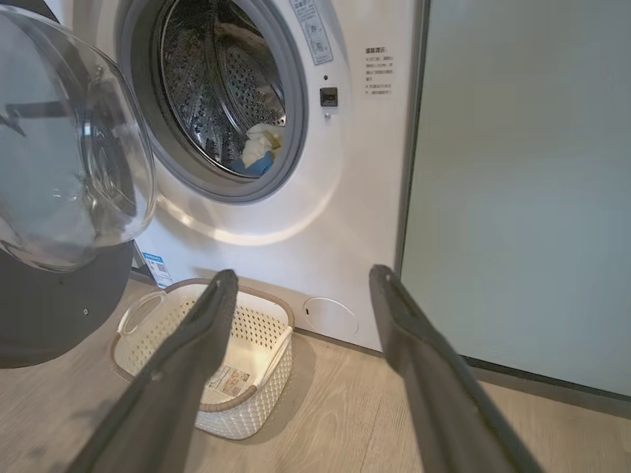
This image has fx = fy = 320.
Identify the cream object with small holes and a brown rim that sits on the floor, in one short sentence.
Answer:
It is a plastic laundry basket.
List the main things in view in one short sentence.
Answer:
A front-loading washing machine with some laundry inside, a cream basket, a wooden-looking floor, a pale grey-green panel and two dark gripper fingers are in view.
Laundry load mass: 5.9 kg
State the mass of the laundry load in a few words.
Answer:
5.9 kg
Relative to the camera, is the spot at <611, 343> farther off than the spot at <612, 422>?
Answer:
nope
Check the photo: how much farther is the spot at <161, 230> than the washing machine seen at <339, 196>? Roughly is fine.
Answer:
0.21 m
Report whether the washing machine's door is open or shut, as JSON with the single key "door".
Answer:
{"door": "open"}
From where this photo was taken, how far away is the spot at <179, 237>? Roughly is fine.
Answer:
0.65 m
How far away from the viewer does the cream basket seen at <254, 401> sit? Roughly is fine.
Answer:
0.46 m
